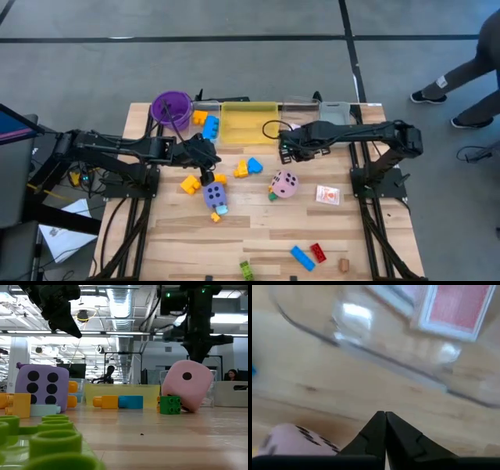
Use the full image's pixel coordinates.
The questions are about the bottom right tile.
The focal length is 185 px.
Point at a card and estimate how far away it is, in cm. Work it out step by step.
Pixel: (453, 307)
Edge pixels: (416, 298), (484, 314)
Size in pixels = sqrt((484 - 416)**2 + (314 - 298)**2) = 70 px
True size ~ 7.6 cm
Distance from the camera = focal length * true size / size in pixels = 185 * 7.6 / 70 = 20.1 cm
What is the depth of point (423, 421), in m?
0.221
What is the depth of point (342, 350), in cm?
20.7
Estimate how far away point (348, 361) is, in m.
0.210
